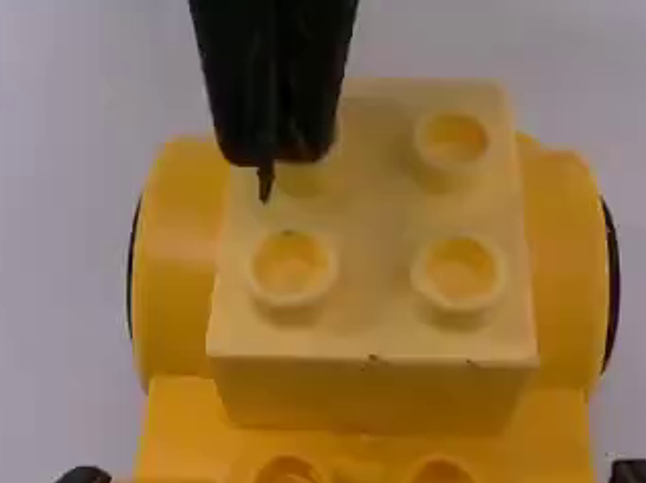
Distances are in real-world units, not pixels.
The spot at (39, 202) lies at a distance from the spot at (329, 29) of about 3.5 in.
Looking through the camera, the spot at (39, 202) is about 5.5 in away.
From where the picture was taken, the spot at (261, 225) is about 3.1 in away.
